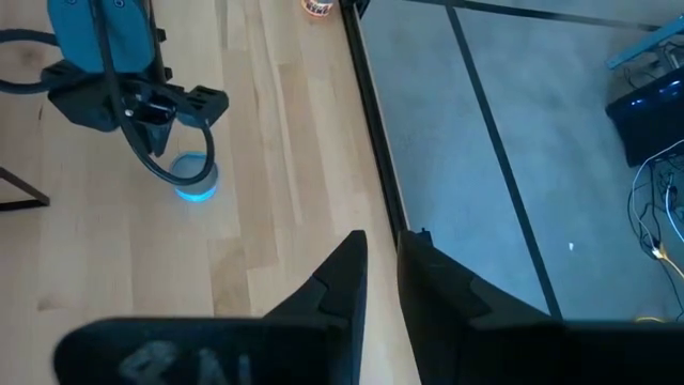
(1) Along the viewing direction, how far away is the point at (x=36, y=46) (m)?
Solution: 0.479 metres
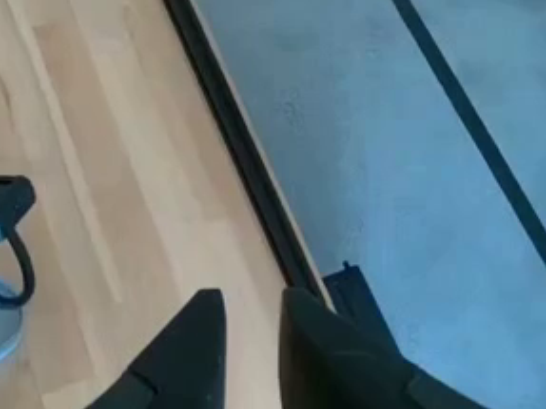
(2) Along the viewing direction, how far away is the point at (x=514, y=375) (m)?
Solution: 1.696 metres
